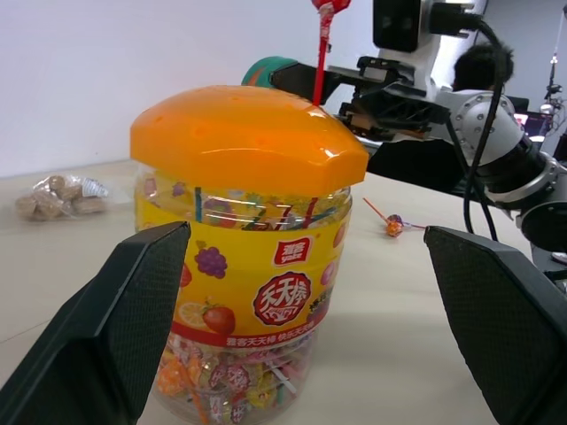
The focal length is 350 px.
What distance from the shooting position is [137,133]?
0.167 m

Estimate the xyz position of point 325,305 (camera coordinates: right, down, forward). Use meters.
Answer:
(0.027, 0.059, 0.222)

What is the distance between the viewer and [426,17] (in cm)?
23.1

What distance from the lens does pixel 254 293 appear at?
6.82 inches

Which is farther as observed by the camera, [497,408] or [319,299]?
[319,299]

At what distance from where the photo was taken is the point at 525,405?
62 mm

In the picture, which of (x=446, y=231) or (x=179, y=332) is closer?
(x=446, y=231)

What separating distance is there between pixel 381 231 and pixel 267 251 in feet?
1.413

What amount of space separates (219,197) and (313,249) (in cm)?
5.4

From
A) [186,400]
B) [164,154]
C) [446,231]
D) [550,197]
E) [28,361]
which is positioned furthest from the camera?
[550,197]

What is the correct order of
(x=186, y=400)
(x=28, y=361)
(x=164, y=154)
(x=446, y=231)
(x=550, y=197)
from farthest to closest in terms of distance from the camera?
1. (x=550, y=197)
2. (x=186, y=400)
3. (x=164, y=154)
4. (x=446, y=231)
5. (x=28, y=361)

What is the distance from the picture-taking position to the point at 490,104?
0.275 metres

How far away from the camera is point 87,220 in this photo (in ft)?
1.482

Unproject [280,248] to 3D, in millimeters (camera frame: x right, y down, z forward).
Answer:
(-1, 16, 166)

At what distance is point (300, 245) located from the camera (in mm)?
172

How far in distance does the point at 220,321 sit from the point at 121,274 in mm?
121

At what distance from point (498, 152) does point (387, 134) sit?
4.83 inches

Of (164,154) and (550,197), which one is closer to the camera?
(164,154)

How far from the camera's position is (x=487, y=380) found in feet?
0.237

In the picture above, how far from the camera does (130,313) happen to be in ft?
0.209

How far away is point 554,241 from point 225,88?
32.4 centimetres

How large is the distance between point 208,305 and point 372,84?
0.196 metres

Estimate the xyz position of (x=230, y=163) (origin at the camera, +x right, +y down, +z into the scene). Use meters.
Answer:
(-0.023, -0.022, 0.153)
